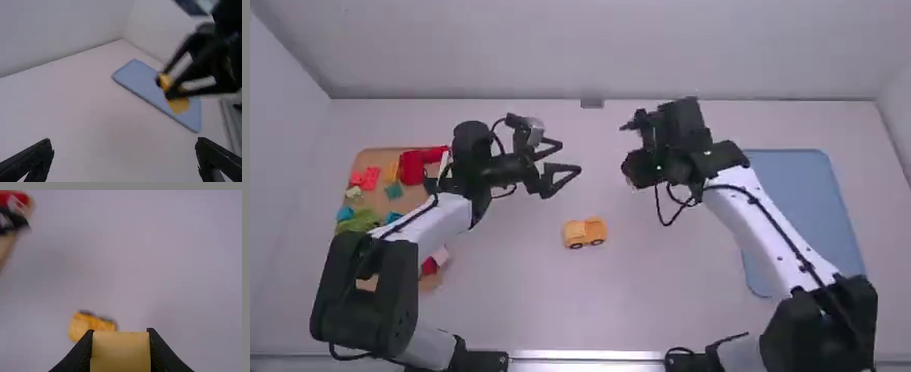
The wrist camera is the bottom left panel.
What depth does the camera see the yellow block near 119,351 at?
Its depth is about 80mm.
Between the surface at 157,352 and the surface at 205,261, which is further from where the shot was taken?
Farther: the surface at 205,261
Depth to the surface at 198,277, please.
The depth is 298mm.
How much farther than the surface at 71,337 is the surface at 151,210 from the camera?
Something like 53mm.
